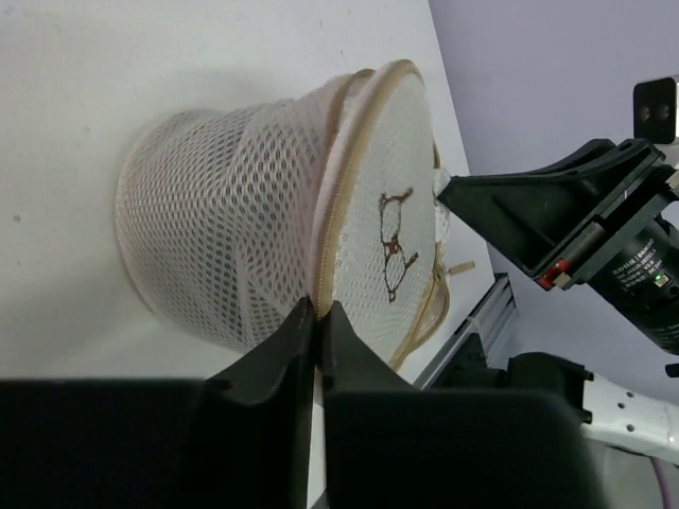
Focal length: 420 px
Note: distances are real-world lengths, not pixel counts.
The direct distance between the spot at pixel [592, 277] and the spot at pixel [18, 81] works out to thirty-five centimetres.
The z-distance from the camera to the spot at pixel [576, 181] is twenty-four centimetres.
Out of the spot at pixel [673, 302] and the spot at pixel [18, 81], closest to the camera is the spot at pixel [18, 81].
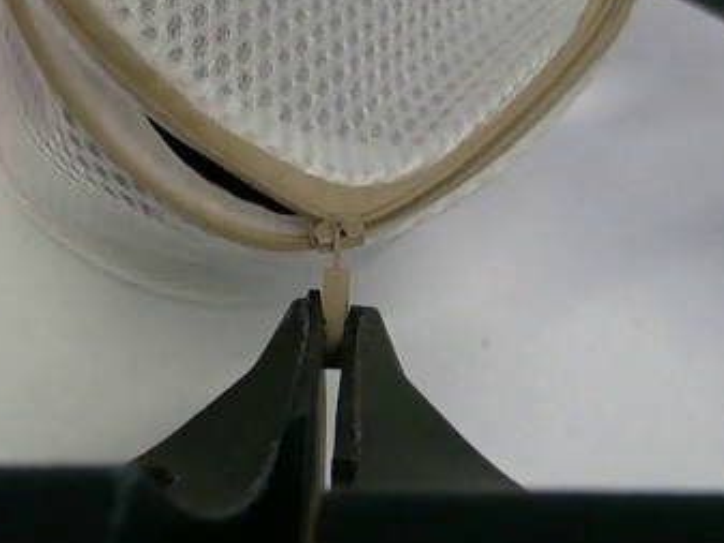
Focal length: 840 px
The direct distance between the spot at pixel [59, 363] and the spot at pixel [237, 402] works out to twenty centimetres.
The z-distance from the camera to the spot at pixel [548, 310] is forty centimetres.
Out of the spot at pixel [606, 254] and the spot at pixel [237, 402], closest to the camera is the spot at pixel [237, 402].
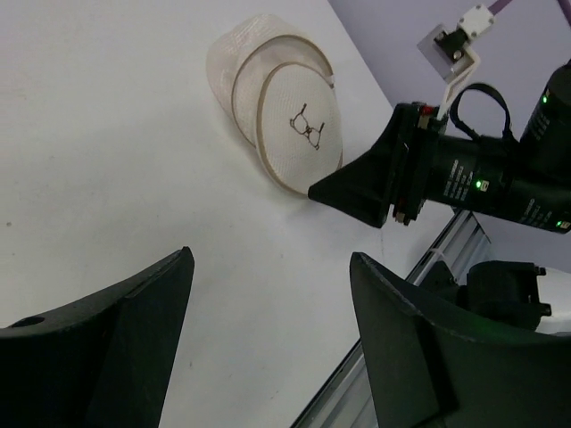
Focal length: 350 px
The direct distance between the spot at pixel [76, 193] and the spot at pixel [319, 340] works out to twenty-eight centimetres.
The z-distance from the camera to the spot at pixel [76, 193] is twenty-nine centimetres.
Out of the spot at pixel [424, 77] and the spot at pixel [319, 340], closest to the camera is the spot at pixel [319, 340].
